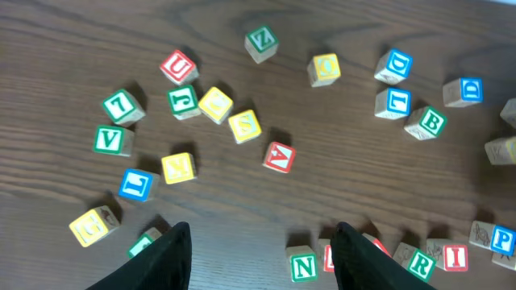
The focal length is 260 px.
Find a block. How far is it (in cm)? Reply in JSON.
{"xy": [95, 224], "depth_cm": 27.7}
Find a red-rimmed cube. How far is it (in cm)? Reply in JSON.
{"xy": [280, 155], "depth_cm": 30.3}
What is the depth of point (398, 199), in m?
0.34
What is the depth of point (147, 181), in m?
0.29
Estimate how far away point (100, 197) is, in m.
0.31
